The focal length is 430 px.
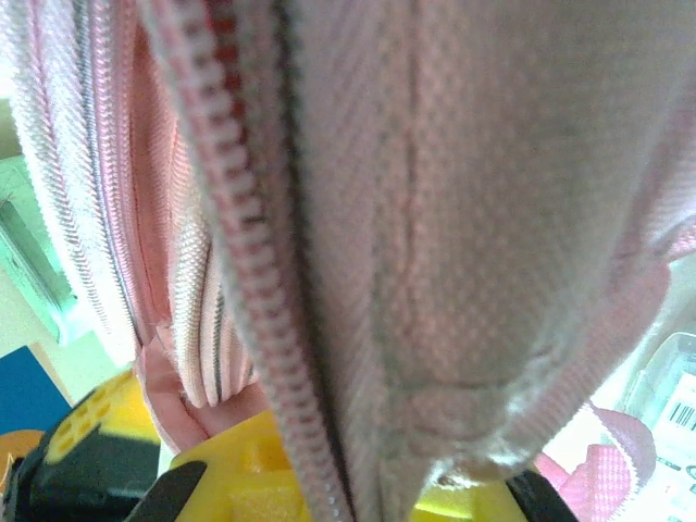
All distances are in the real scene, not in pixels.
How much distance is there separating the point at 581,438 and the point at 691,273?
91mm

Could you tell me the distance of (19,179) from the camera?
0.577 metres

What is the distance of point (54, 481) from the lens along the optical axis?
0.222 m

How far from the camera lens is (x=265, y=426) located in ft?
0.245

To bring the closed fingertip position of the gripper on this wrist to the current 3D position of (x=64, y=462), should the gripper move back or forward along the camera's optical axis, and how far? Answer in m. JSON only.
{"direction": "forward", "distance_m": 0.129}

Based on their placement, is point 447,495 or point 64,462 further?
point 64,462

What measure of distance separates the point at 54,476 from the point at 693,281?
29.6 centimetres

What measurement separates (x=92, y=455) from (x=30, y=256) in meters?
0.441

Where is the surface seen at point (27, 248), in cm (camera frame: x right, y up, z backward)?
(-41.8, 1.7, -55.5)

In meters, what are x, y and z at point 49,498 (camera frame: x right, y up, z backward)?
(-0.156, -0.125, -0.223)

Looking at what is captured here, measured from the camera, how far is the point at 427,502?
0.060 metres

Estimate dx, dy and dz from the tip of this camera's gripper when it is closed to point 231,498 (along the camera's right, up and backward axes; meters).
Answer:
(-0.017, 0.001, 0.036)

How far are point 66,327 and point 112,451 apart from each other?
443 millimetres

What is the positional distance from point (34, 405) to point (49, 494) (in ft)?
1.969

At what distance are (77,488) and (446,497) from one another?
0.248 meters

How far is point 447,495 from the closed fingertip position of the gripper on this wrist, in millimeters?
37

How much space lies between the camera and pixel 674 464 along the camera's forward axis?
147 millimetres

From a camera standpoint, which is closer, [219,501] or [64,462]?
[219,501]

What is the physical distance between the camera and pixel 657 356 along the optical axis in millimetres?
147

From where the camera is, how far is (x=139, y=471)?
0.241m

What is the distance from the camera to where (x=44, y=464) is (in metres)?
0.231

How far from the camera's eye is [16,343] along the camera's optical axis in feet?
2.327

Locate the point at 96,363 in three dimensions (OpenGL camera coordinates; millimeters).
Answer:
(-445, -183, -754)
